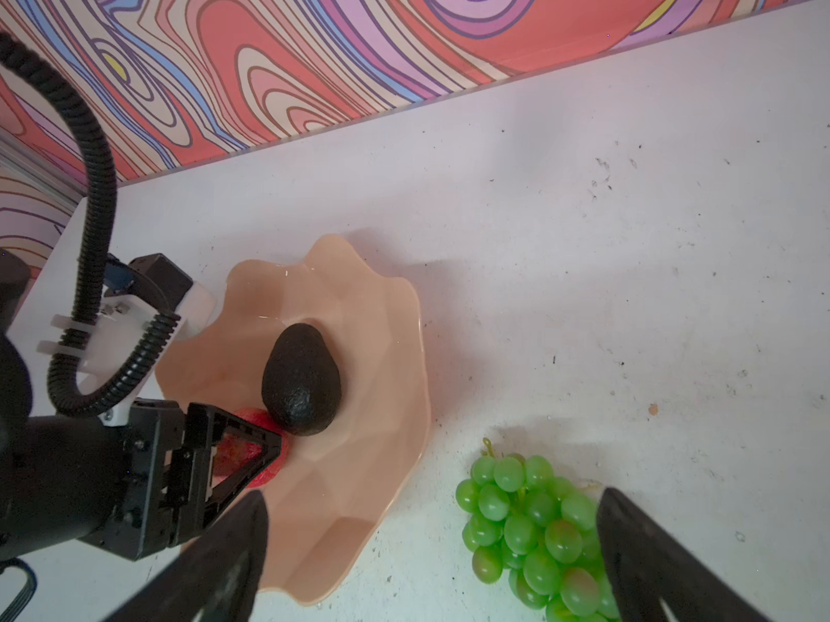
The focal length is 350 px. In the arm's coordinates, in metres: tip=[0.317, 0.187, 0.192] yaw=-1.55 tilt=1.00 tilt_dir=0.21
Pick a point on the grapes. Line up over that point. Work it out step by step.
Grapes: at (531, 527)
Where the gripper would land: (490, 510)
Offset right in the image ≈ 0.023 m
Offset up in the image ≈ -0.008 m
Image right, in the arm's axes = (cos(yaw), sin(yaw)) = (cos(-1.55), sin(-1.55)) = (0.021, -1.000)
Image up, in the arm's axes = (-sin(yaw), cos(yaw)) = (1.000, 0.021)
Move = offset right × image right + offset up × image up = 0.023 × (0.021, -1.000) + (-0.008) × (1.000, 0.021) = (-0.008, -0.023) m
Goal = tip + move = (0.317, 0.187) + (-0.008, -0.023) = (0.309, 0.164) m
Length of the move = √((-0.008)² + (-0.023)²) = 0.024 m
Lined up before moving (within 0.02 m)? 0.024 ≥ 0.02, so no
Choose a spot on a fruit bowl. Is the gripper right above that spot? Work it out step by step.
Fruit bowl: at (379, 344)
Where the gripper would land: (490, 510)
Offset right in the image ≈ -0.088 m
Offset up in the image ≈ 0.120 m
Image right, in the arm's axes = (cos(yaw), sin(yaw)) = (cos(-1.55), sin(-1.55)) = (0.021, -1.000)
Image up, in the arm's axes = (-sin(yaw), cos(yaw)) = (1.000, 0.021)
Move = offset right × image right + offset up × image up = -0.088 × (0.021, -1.000) + 0.120 × (1.000, 0.021) = (0.118, 0.091) m
Goal = tip + move = (0.317, 0.187) + (0.118, 0.091) = (0.435, 0.278) m
Length of the move = √(0.118² + 0.091²) = 0.149 m
Lined up (within 0.02 m)? 0.149 ≥ 0.02, so no
